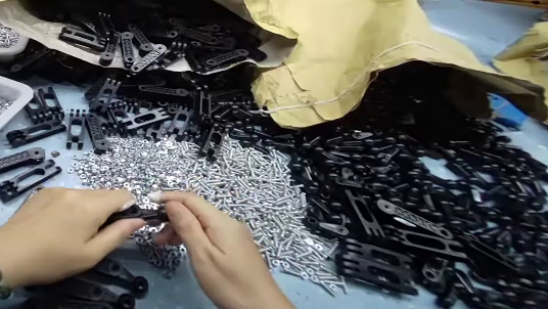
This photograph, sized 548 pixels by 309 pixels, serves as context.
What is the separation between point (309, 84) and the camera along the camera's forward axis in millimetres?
524

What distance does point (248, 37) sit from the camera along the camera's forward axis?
541mm

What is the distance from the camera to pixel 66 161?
356mm

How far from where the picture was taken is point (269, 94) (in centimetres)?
51.2

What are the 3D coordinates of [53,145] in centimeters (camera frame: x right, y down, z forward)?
(-25.9, 0.3, 36.0)

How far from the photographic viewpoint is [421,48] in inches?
17.74

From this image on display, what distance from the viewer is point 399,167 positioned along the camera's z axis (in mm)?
570

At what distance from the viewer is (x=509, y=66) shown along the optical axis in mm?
1030

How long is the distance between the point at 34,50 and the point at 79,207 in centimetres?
32.9

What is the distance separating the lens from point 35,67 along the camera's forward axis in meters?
0.375

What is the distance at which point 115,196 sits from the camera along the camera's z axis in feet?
0.881

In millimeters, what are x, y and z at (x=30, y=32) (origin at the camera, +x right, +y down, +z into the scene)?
(-282, -186, 301)

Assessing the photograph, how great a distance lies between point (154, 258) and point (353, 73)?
1.339 feet

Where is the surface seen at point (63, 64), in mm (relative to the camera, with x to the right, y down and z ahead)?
(-285, -156, 391)

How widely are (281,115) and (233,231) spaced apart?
259 millimetres
